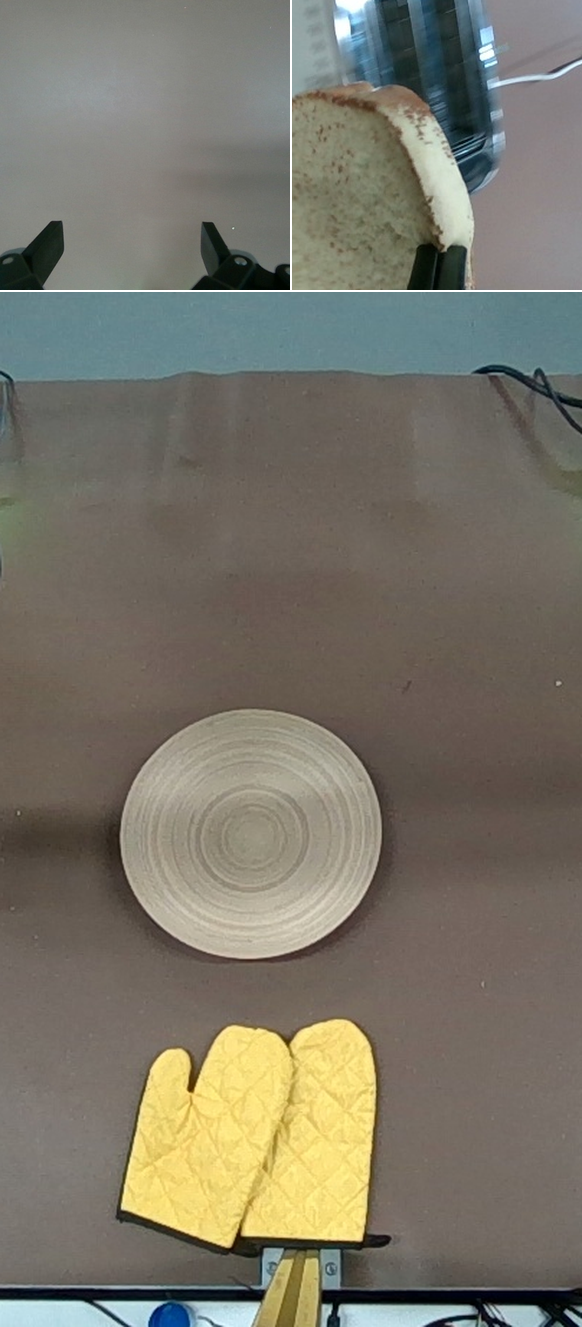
- the bread near (357, 194) distance from lens: 18 centimetres
- the spot at pixel (453, 165) ↔ the bread near (357, 194) distance: 4 centimetres
- the spot at pixel (306, 220) depth estimate: 21 centimetres
- distance between the spot at pixel (306, 220) and the spot at pixel (486, 62): 26 centimetres
